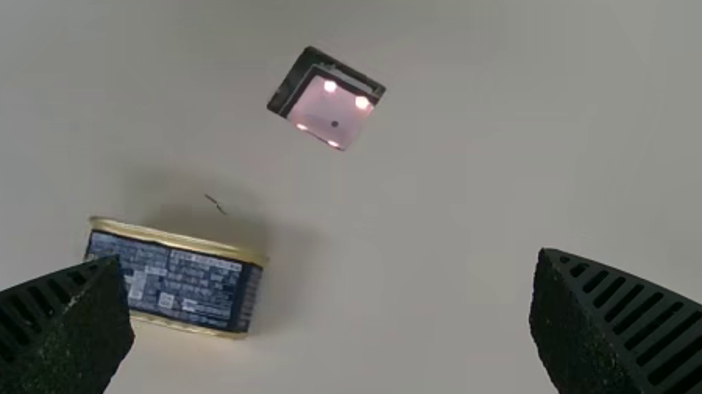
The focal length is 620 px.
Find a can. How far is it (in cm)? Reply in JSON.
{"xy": [195, 285], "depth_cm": 32.6}
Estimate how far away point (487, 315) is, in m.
0.361
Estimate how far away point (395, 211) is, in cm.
37.6
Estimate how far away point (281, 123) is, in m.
0.393
